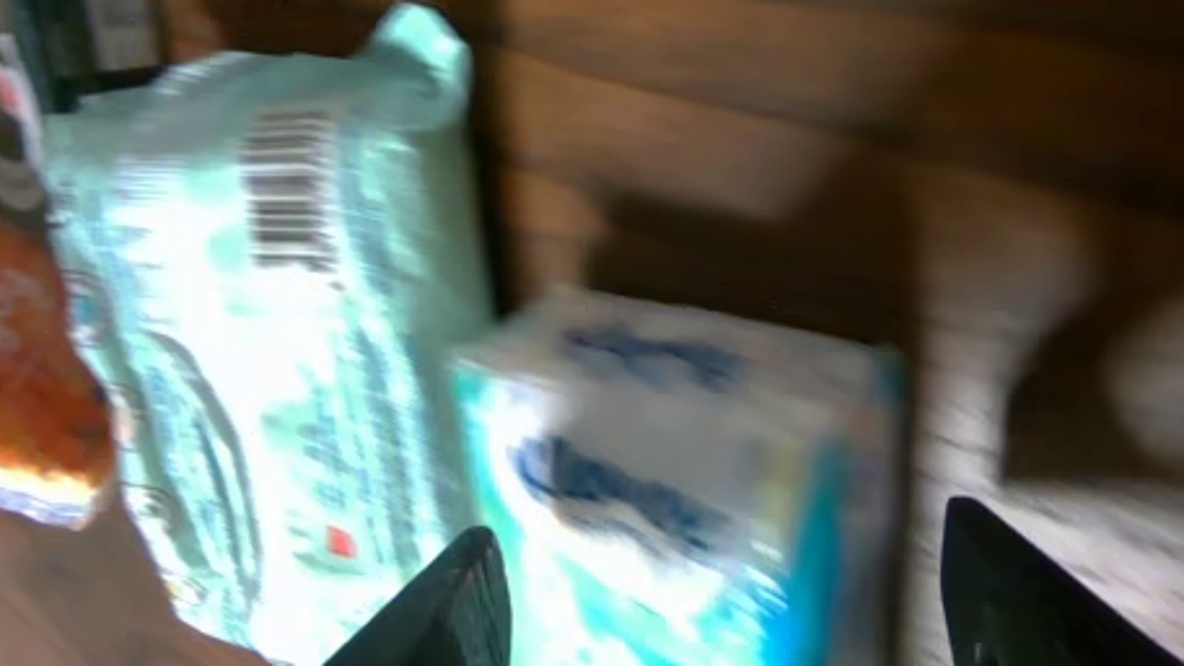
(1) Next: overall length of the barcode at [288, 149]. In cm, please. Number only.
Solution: 2.1
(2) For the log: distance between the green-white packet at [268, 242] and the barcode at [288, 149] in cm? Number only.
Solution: 1.3
